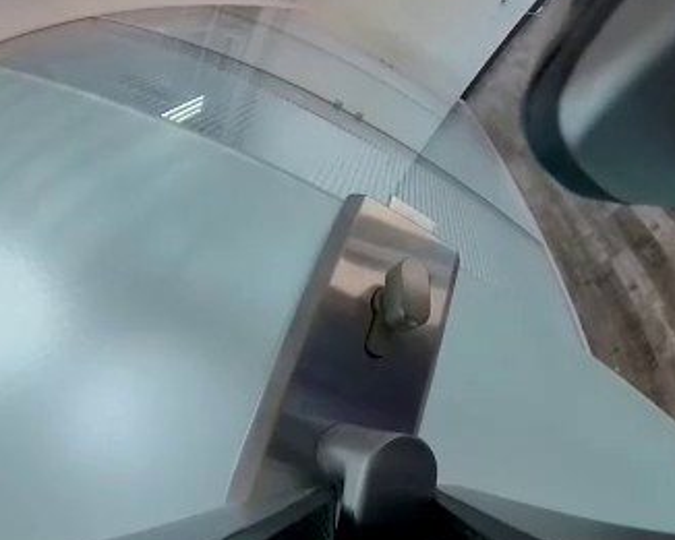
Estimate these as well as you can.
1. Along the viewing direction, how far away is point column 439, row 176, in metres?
1.233 metres or so.
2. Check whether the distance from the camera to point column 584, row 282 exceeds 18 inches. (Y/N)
Y
